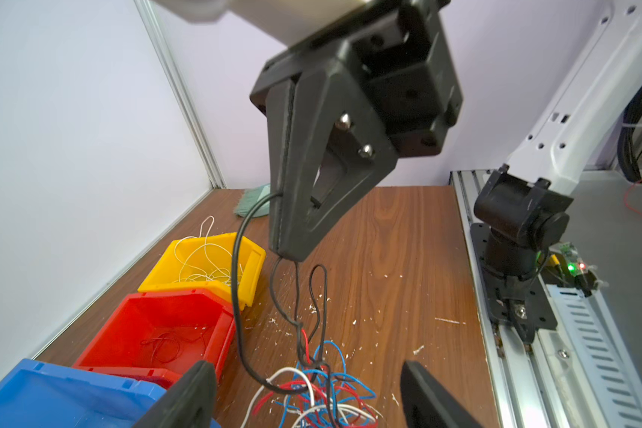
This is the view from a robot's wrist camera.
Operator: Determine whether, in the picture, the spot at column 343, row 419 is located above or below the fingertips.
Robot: Below.
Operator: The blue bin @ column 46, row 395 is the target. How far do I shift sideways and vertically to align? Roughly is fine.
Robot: 319 mm left, then 230 mm down.
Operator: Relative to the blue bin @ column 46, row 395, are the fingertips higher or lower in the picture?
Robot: Higher.
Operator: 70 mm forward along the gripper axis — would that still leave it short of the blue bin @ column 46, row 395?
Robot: Yes.
